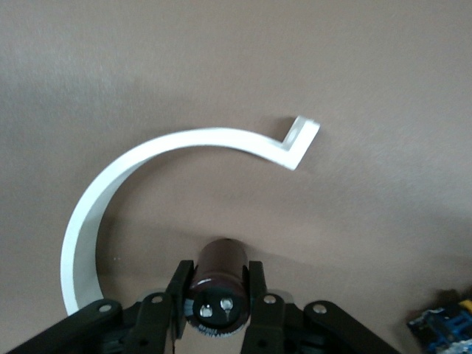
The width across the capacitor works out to 26 mm.
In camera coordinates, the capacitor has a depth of 125 mm.
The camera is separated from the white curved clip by 136 mm.
